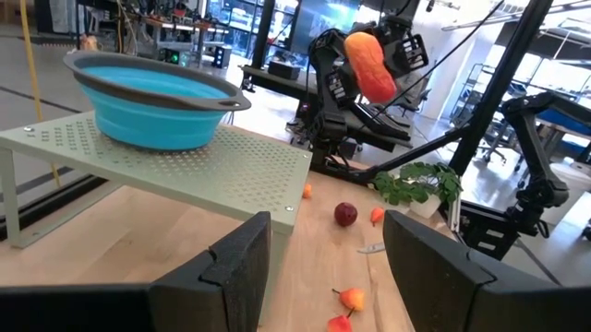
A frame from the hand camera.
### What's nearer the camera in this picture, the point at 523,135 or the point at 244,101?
the point at 244,101

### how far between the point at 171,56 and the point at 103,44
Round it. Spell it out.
eighty-six centimetres

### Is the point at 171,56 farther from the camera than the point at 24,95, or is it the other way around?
the point at 171,56

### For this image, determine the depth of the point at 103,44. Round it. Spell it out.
three hundred ninety-four centimetres

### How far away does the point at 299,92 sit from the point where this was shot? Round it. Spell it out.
one hundred twenty-five centimetres

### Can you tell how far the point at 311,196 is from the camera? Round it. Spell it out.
sixty-nine centimetres

